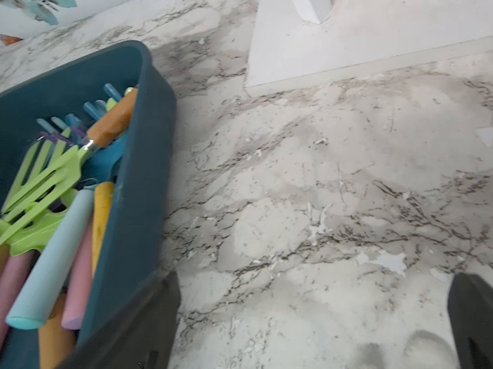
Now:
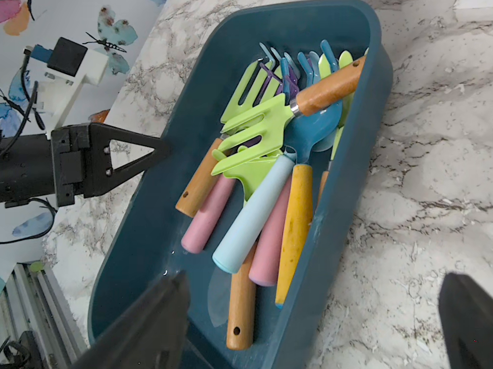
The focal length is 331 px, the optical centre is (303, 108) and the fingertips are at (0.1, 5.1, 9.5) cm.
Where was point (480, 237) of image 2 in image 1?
[285, 286]
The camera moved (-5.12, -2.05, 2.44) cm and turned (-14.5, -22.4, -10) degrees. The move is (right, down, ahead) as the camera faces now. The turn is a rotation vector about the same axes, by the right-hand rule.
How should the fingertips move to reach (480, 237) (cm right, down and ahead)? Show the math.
Same point in image 1: (285, 286)
Lens distortion: small
Without the rotation = (285, 286) rotated by (14.5, 22.4, 10) degrees = (391, 199)
Disparity in x = 391 − 480 = -89 px
Pixels from centre = 391 − 303 = 88 px
Depth = (focal length × move right − pixels from centre × move ahead) / disparity = (331 × (-5.12) − 88 × 2.44) / (-89) = (-1694.72 − 214.72) / (-89) = -1909.44 / (-89) = 21.5 cm
Right of the camera ≈ 11.5 cm
Down from the camera ≈ 7.8 cm
Offset = (right, down, depth) − fingertips = (11.5, 7.8, 21.5) − (0.1, 5.1, 9.5) = (11.4, 2.7, 12.0) cm
If I closed now, would that point be between the fingertips? no
